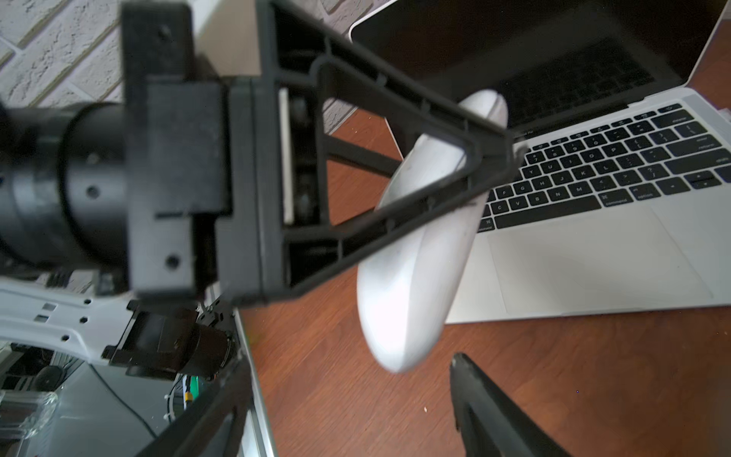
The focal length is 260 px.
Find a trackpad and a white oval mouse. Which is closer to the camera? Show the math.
Trackpad: at (602, 261), depth ≈ 23.8 cm
White oval mouse: at (409, 277), depth ≈ 8.6 cm
Depths: 8.6 < 23.8
Closer to the camera: white oval mouse
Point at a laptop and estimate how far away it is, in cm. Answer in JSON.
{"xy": [605, 234], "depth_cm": 24.7}
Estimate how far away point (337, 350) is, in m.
0.325
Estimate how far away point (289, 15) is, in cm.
6.1
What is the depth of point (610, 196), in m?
0.261
